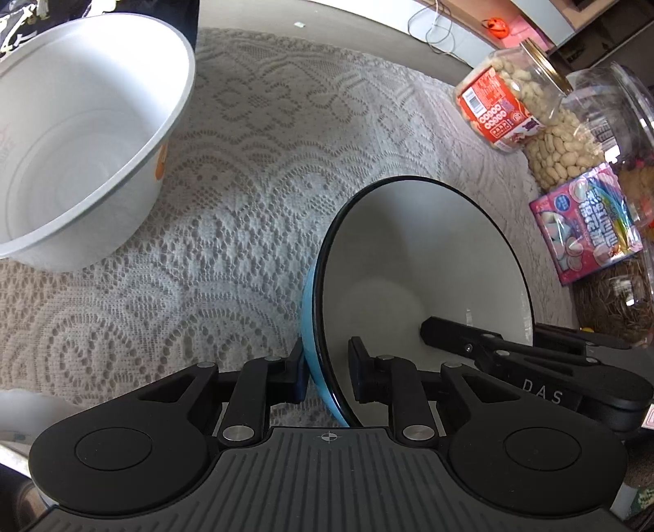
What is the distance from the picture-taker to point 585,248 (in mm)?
291

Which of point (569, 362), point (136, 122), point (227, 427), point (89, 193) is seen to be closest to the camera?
point (227, 427)

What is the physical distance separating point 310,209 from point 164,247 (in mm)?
97

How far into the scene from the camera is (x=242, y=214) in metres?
0.181

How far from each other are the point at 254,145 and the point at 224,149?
22mm

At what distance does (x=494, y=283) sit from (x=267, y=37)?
0.990 feet

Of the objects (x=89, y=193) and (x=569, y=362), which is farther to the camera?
(x=89, y=193)

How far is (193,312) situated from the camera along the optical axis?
153 mm

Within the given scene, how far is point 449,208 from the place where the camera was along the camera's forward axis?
0.152 metres

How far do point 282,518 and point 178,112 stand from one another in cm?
12.5

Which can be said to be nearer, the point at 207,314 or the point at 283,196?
the point at 207,314

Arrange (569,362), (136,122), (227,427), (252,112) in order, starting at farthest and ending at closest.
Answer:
(252,112) > (136,122) > (569,362) > (227,427)

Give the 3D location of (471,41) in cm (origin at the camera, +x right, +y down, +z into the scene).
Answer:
(83.3, -132.3, 125.4)

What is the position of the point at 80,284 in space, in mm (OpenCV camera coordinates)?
(-139, 8, 129)

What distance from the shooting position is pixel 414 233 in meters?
0.160

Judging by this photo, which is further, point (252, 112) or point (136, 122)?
point (252, 112)

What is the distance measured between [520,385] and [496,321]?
0.059 meters

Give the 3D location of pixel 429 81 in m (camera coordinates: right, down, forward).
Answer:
(0.132, -0.244, 0.327)

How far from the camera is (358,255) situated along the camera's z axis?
0.154 metres

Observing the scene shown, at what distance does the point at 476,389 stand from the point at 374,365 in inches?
1.54

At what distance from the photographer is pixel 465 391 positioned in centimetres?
7.4

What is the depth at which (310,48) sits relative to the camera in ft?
0.846

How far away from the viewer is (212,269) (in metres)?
0.165
